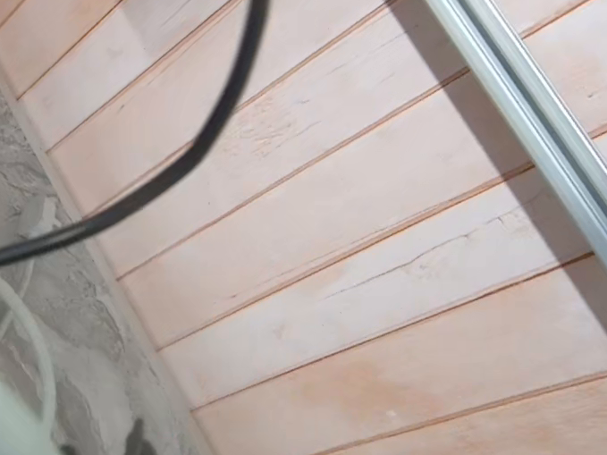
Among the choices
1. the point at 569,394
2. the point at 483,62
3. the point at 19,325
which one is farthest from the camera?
the point at 569,394

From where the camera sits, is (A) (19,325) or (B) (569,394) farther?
(B) (569,394)

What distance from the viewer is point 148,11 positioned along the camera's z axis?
52.0 cm

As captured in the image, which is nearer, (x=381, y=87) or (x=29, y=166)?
(x=381, y=87)

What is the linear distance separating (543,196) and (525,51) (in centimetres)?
11.0

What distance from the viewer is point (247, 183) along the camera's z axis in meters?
0.548

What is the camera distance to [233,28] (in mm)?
508

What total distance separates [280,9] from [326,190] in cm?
14.6

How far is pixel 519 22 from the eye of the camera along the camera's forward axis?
1.507 ft

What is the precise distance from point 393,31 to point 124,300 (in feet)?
1.095

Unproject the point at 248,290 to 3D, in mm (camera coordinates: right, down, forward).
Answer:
(-56, 53, 579)

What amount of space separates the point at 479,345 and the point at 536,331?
40mm

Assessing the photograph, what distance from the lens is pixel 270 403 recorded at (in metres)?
0.605

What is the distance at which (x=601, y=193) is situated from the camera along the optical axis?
445 millimetres

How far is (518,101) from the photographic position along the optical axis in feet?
1.438

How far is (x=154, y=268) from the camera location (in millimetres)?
598

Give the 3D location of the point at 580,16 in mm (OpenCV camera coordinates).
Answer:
(170, -132, 454)

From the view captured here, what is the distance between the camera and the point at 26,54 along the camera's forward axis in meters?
0.562

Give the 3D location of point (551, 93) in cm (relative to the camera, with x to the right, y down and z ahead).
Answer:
(14.4, -8.2, 43.3)

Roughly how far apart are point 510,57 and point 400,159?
11.3 cm

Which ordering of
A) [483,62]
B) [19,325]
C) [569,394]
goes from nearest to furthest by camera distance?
[483,62], [19,325], [569,394]

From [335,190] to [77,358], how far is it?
0.256 metres
